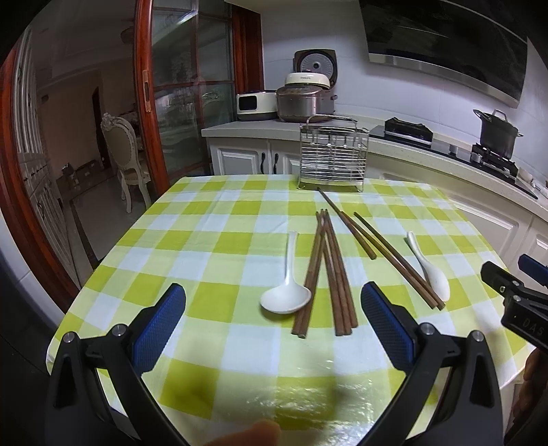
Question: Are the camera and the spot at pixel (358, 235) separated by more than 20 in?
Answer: nope

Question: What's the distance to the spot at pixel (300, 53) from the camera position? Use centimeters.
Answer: approximately 92.8 cm

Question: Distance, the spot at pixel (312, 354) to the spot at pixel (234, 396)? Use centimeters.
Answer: approximately 8.9 cm

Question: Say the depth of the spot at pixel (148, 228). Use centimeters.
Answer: approximately 38.5 cm

